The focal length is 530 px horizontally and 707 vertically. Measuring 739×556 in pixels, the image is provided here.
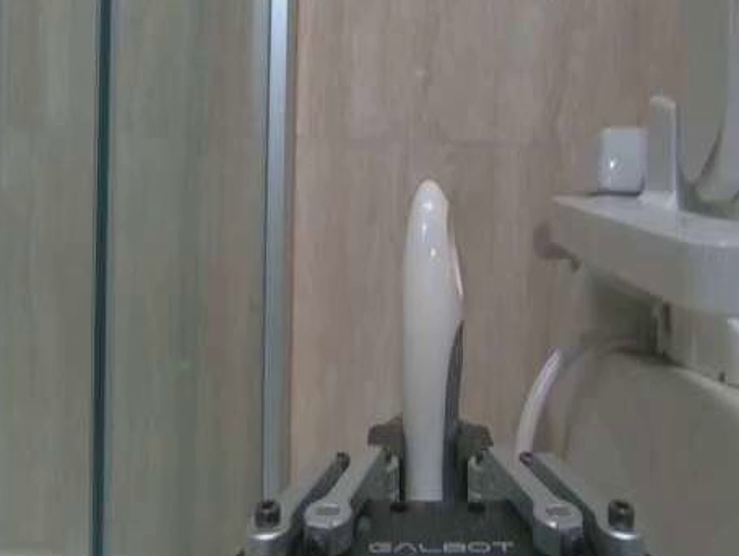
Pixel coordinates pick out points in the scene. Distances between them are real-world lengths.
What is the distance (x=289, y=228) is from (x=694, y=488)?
49.0 centimetres

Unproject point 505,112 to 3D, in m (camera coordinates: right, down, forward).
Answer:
(0.177, -0.162, 0.677)

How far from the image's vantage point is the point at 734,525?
0.946 feet

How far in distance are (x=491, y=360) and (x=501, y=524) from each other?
0.56 m

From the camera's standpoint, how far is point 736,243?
0.22 metres

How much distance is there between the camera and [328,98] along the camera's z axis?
0.68 meters

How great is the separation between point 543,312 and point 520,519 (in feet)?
1.89

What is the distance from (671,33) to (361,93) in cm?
41.8

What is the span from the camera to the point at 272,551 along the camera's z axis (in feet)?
0.38

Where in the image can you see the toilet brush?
[431, 304]

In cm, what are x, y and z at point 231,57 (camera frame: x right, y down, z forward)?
(-15.7, -18.7, 60.7)

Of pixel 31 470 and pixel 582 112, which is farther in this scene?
pixel 582 112

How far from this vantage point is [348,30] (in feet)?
2.24

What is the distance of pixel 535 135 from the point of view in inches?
26.53

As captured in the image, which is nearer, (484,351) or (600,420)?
(600,420)

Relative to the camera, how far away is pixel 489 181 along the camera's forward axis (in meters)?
0.69

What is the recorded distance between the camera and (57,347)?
13.96 inches

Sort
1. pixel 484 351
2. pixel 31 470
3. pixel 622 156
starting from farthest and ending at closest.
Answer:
1. pixel 484 351
2. pixel 622 156
3. pixel 31 470
